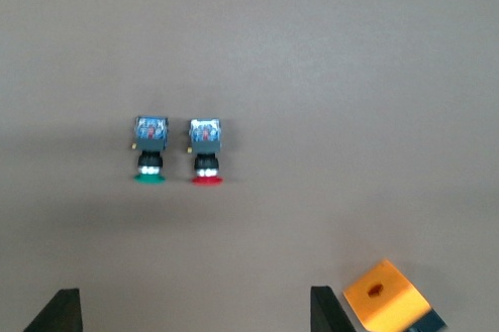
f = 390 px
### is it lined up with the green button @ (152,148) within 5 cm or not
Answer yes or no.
no

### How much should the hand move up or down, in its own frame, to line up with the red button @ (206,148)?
It's 3.0 cm up in the gripper's frame.

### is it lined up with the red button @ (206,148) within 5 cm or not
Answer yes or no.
yes

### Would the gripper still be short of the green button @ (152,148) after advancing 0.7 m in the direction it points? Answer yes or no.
no

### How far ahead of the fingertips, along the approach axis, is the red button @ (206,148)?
That'd be 29.0 cm.

